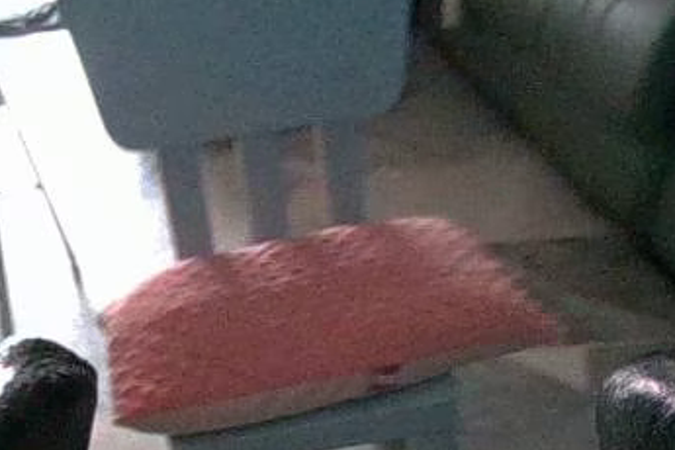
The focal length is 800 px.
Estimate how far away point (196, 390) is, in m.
0.701
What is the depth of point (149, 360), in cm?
72.3
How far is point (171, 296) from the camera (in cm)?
78.3
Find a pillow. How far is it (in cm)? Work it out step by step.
Position in the image: (272, 329)
Opposite edges: (110, 365), (510, 277)
Span in pixels = √((510 − 110)² + (365 − 277)²) = 410 px
Actual span ≈ 40.1 cm
Depth = focal length × actual span ÷ span in pixels = 800 × 40.1 ÷ 410 = 78.2 cm
